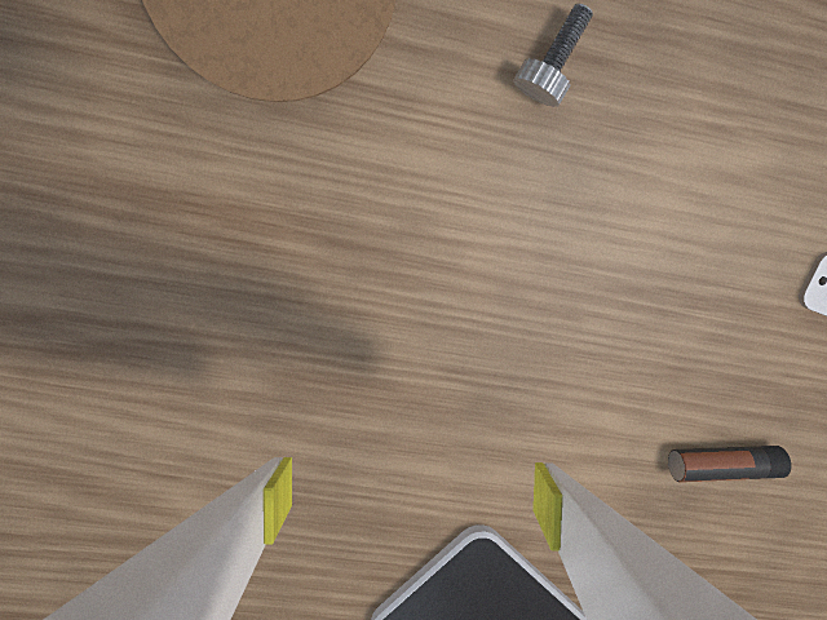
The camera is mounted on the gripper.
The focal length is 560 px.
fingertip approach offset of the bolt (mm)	54
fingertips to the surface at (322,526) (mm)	41 left, 57 down, 88 forward
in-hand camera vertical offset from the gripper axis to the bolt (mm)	125 up
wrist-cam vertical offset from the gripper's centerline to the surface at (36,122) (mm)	109 up
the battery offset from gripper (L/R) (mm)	138 right
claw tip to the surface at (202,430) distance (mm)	117
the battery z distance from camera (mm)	244
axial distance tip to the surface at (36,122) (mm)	55
